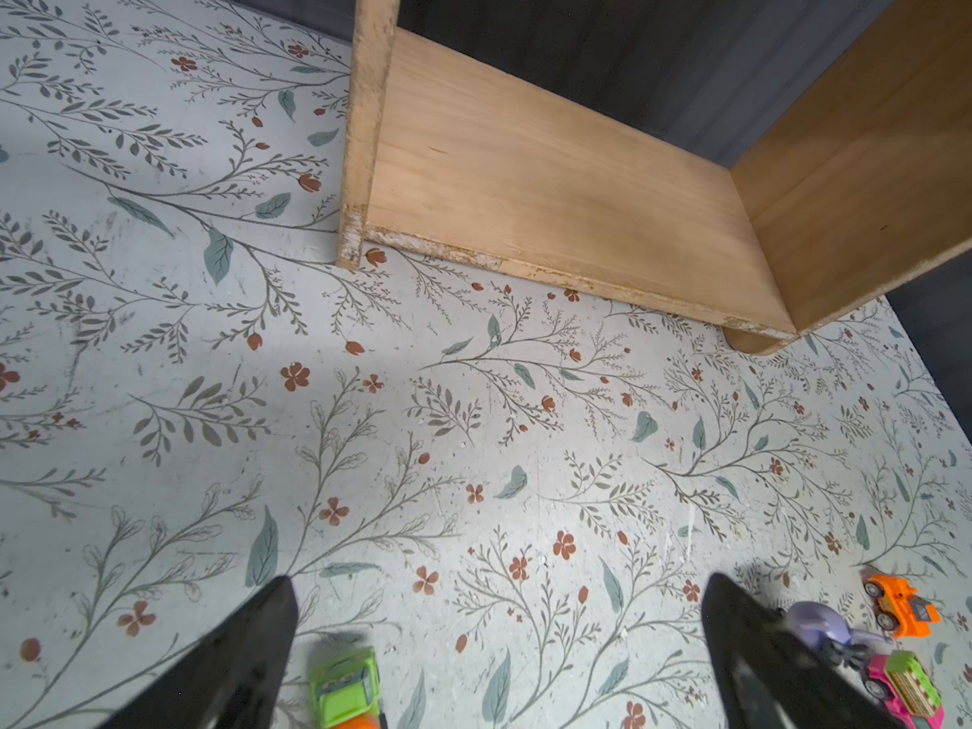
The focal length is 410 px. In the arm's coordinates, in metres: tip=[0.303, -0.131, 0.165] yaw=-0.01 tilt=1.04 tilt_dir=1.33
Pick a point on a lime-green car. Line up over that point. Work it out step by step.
Lime-green car: pixel (346, 681)
Where the gripper would land: (390, 614)
Gap right in the image: about -0.020 m
Gap up in the image: about -0.024 m
Image right, in the arm's axes = (cos(yaw), sin(yaw)) = (cos(-0.01), sin(-0.01)) = (1.000, -0.010)
Image up, in the arm's axes = (-sin(yaw), cos(yaw)) = (0.010, 1.000)
Move = gap right * image right + gap up * image up = -0.020 * (1.000, -0.010) + (-0.024) * (0.010, 1.000) = (-0.020, -0.024) m
Goal = tip + move = (0.303, -0.131) + (-0.020, -0.024) = (0.283, -0.155) m
Length of the move = sqrt((-0.020)^2 + (-0.024)^2) = 0.031 m
Lined up already (within 0.02 m)? 0.031 >= 0.02, so no
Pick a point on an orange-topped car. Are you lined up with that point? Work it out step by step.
Orange-topped car: pixel (905, 613)
Where the gripper would land: (390, 614)
Gap right in the image: about 0.417 m
Gap up in the image: about -0.001 m
Image right, in the arm's axes = (cos(yaw), sin(yaw)) = (cos(-0.01), sin(-0.01)) = (1.000, -0.010)
Image up, in the arm's axes = (-sin(yaw), cos(yaw)) = (0.010, 1.000)
Move = gap right * image right + gap up * image up = 0.417 * (1.000, -0.010) + (-0.001) * (0.010, 1.000) = (0.417, -0.005) m
Goal = tip + move = (0.303, -0.131) + (0.417, -0.005) = (0.720, -0.136) m
Length of the move = sqrt(0.417^2 + (-0.005)^2) = 0.417 m
Lined up (within 0.02 m)? 0.417 >= 0.02, so no
